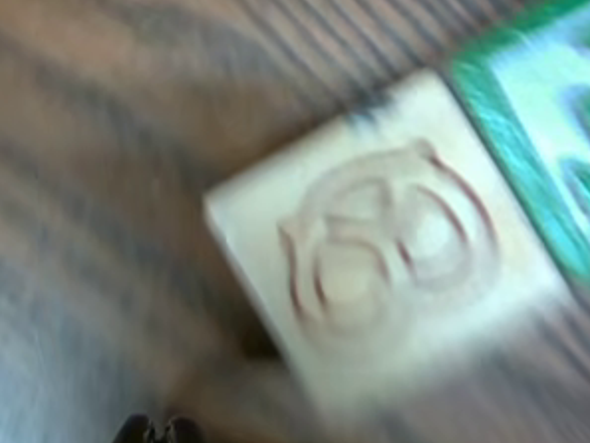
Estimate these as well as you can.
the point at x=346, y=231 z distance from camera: 8 centimetres.
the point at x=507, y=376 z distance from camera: 11 centimetres.
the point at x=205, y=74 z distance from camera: 10 centimetres.
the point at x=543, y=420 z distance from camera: 11 centimetres.
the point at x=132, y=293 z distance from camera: 10 centimetres.
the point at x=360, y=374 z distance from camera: 8 centimetres.
